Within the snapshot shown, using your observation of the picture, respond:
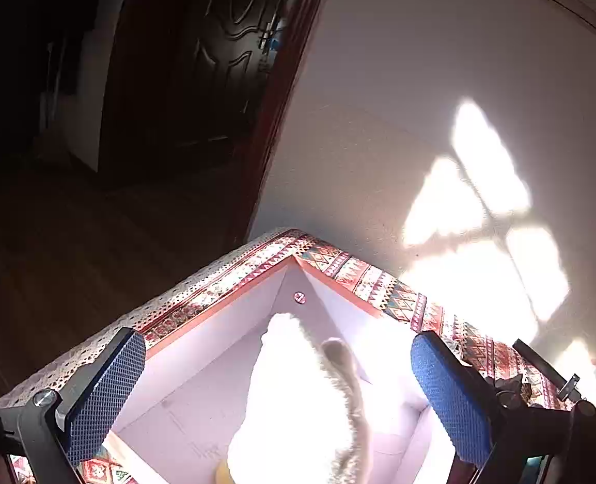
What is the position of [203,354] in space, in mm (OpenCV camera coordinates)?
(-111, 136, 354)

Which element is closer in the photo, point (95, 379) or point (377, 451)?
point (95, 379)

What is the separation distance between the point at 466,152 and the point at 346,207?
35.3 cm

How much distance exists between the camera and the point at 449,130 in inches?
26.13

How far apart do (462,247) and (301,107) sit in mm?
563

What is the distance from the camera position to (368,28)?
672 millimetres

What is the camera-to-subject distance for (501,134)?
1.965 feet

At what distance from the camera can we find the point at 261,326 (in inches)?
18.65

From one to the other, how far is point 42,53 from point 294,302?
1.80 metres

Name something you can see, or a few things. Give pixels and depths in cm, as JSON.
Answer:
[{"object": "white wall", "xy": [455, 96], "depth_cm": 62.9}]

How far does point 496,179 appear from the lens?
637mm

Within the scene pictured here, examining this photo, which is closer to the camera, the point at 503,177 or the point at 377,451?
the point at 377,451

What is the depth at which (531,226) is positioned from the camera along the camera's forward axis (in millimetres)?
616

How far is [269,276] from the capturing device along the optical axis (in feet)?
1.36

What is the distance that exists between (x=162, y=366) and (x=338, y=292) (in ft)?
0.82

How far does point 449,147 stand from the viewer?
0.68 m

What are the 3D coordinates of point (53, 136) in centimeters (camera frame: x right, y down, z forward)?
(-141.7, -61.9, 138.4)

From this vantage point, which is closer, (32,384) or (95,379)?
(95,379)
